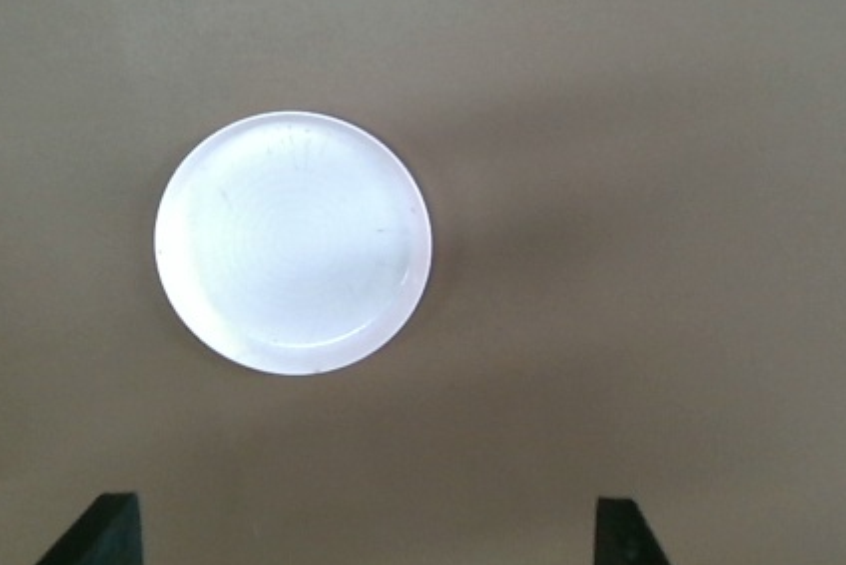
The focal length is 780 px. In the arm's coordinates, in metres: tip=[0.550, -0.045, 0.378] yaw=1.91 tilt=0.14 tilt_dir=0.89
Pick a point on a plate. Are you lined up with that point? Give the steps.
Plate: at (292, 236)
Where the gripper would land: (365, 194)
Error right in the picture ≈ -0.052 m
Error up in the picture ≈ -0.028 m
Picture right, in the arm's axes = (cos(yaw), sin(yaw)) = (cos(1.91), sin(1.91)) = (-0.333, 0.943)
Picture up, in the arm's axes = (-sin(yaw), cos(yaw)) = (-0.943, -0.333)
Move = error right × picture right + error up × picture up = -0.052 × (-0.333, 0.943) + (-0.028) × (-0.943, -0.333) = (0.044, -0.040) m
New position = tip + move = (0.550, -0.045) + (0.044, -0.040) = (0.594, -0.085) m
Distance to move = √(0.044² + (-0.040)²) = 0.059 m
Lined up (within 0.02 m)? 0.059 ≥ 0.02, so no
